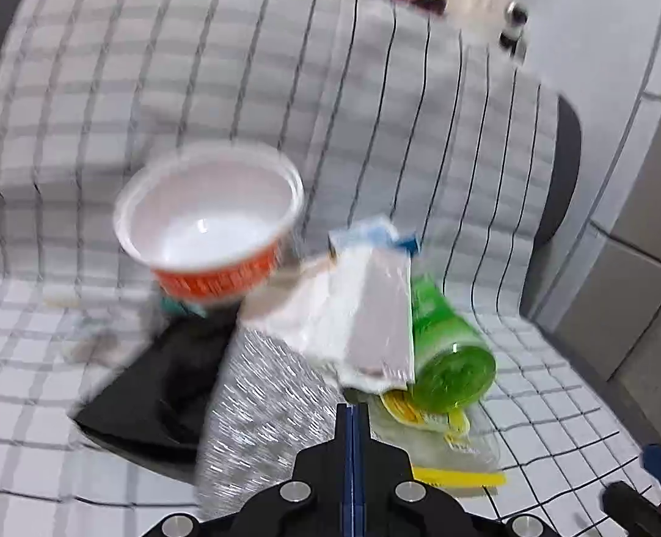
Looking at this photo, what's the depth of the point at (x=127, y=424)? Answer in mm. 177
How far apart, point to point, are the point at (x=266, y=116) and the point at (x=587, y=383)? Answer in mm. 479
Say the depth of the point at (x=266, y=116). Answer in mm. 335
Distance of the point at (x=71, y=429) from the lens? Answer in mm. 191
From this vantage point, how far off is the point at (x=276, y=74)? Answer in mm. 324
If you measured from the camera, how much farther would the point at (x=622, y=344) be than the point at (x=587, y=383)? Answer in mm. 372
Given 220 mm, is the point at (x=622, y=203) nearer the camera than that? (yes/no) No
